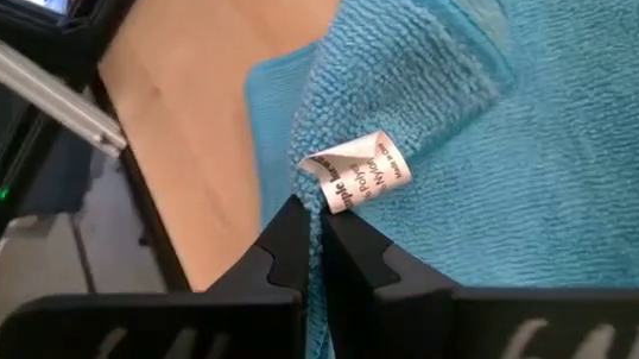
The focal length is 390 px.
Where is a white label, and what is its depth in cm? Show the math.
Pixel: (359, 168)
Edges: (321, 185), (398, 151)
Span in the image = √((398 − 321)² + (185 − 151)²) = 84 px
True span ≈ 2.1 cm
Depth = focal length × true span / span in the image = 390 × 2.1 / 84 = 9.8 cm
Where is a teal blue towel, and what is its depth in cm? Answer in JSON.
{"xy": [520, 137], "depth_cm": 12.6}
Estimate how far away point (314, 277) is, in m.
0.094
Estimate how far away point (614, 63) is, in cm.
11.7
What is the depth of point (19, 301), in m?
2.234
